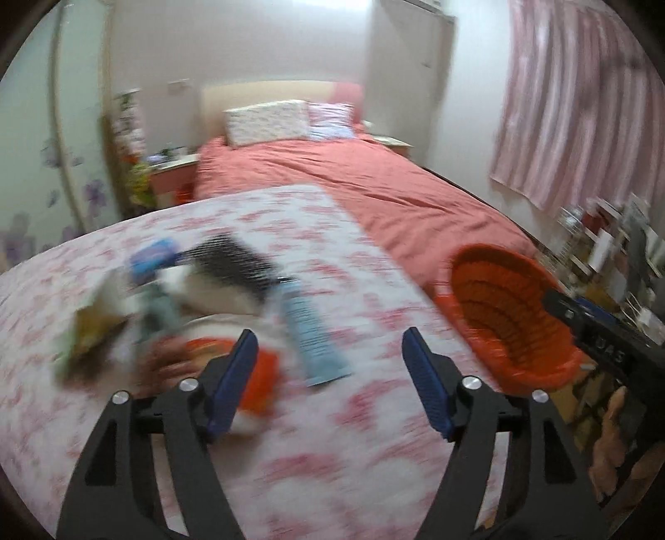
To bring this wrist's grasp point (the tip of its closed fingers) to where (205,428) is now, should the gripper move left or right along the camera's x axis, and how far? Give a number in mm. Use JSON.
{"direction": "left", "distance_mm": 35}

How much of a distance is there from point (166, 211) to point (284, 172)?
3.338 ft

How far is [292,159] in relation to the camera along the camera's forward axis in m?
1.511

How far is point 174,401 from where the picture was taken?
0.061 m

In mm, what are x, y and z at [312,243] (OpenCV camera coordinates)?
(-26, -38, 343)

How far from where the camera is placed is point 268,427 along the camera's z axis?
0.525 feet

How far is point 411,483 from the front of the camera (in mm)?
129

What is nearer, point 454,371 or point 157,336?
point 454,371

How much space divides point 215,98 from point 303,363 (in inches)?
86.74

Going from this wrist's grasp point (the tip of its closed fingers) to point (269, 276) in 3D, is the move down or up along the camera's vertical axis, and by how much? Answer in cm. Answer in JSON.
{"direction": "up", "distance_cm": 3.0}

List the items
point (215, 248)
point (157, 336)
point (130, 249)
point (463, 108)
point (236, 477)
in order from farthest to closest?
1. point (463, 108)
2. point (130, 249)
3. point (215, 248)
4. point (157, 336)
5. point (236, 477)

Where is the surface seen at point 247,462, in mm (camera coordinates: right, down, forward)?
(-59, 135, 136)

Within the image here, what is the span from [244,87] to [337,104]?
2.804 ft

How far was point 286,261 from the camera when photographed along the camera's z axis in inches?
12.16

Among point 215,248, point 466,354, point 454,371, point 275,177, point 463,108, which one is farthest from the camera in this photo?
point 463,108

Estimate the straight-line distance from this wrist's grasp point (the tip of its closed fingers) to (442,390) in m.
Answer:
0.069

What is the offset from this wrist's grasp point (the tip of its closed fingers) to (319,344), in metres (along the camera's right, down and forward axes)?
(-0.010, 0.026, 0.079)

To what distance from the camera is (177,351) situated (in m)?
0.149

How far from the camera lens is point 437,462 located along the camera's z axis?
0.140m

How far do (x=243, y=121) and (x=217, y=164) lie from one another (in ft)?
1.930

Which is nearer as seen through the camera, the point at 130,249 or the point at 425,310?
the point at 425,310

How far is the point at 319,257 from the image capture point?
320mm

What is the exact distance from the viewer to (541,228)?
69.93 inches

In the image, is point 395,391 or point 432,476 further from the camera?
point 395,391

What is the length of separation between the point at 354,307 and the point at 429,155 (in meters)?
3.237

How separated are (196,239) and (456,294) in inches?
17.62

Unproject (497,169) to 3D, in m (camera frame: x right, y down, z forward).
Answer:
(1.656, -1.022, 2.015)
